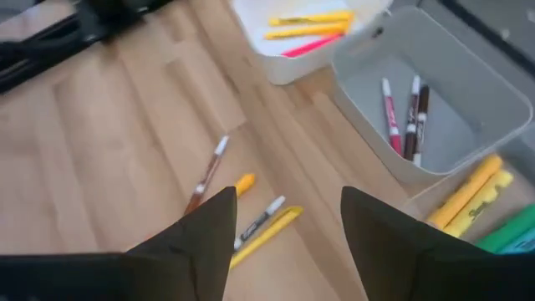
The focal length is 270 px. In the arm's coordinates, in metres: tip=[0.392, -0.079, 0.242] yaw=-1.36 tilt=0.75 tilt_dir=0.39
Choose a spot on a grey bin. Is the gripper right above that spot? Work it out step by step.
Grey bin: at (468, 93)
Where the gripper would land: (305, 239)
Error right in the picture: about 0.214 m
Error up in the picture: about 0.172 m
Picture right, in the arm's axes = (cos(yaw), sin(yaw)) = (cos(-1.36), sin(-1.36)) = (0.209, -0.978)
Picture up, in the arm's axes = (-sin(yaw), cos(yaw)) = (0.978, 0.209)
Move = error right * picture right + error up * picture up = 0.214 * (0.209, -0.978) + 0.172 * (0.978, 0.209) = (0.213, -0.173) m
Goal = tip + move = (0.392, -0.079) + (0.213, -0.173) = (0.605, -0.252) m
Length of the move = sqrt(0.213^2 + (-0.173)^2) = 0.274 m
Lined up (within 0.02 m)? 0.274 >= 0.02, so no
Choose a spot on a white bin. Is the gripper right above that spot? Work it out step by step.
White bin: at (293, 61)
Where the gripper would land: (305, 239)
Error right in the picture: about -0.003 m
Error up in the picture: about 0.221 m
Picture right, in the arm's axes = (cos(yaw), sin(yaw)) = (cos(-1.36), sin(-1.36)) = (0.209, -0.978)
Picture up, in the arm's axes = (-sin(yaw), cos(yaw)) = (0.978, 0.209)
Move = error right * picture right + error up * picture up = -0.003 * (0.209, -0.978) + 0.221 * (0.978, 0.209) = (0.216, 0.049) m
Goal = tip + move = (0.392, -0.079) + (0.216, 0.049) = (0.608, -0.030) m
Length of the move = sqrt(0.216^2 + 0.049^2) = 0.221 m
Lined up (within 0.02 m)? 0.221 >= 0.02, so no
